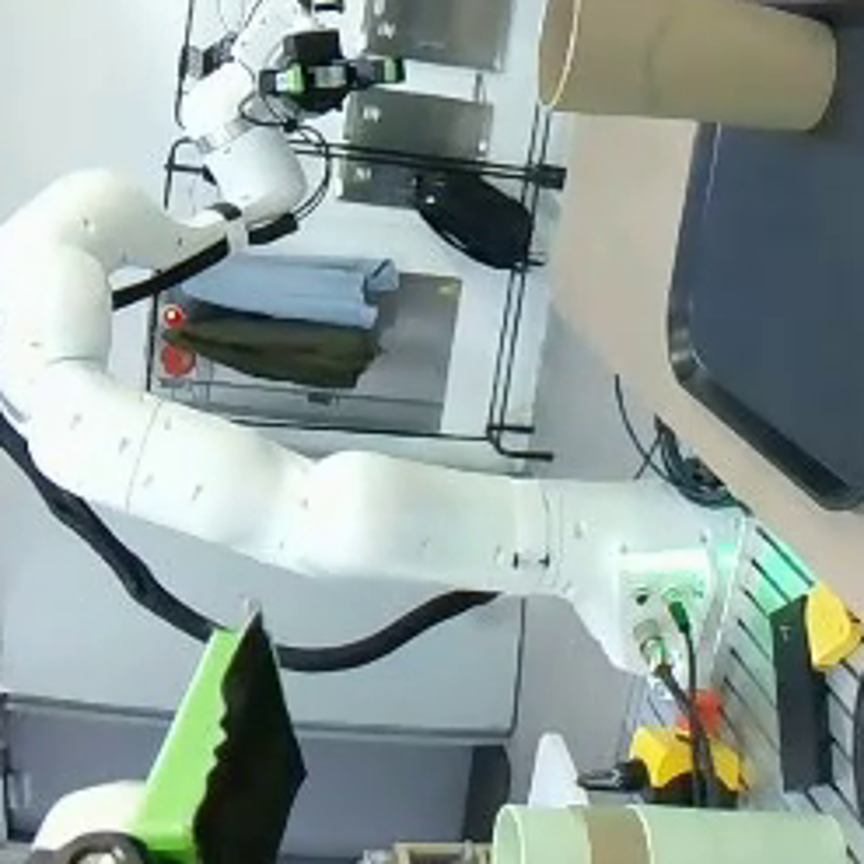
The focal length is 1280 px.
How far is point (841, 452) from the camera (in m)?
0.654
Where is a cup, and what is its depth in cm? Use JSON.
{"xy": [631, 43], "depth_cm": 65.8}
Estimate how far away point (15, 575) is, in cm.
410.6
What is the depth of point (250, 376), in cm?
404.9
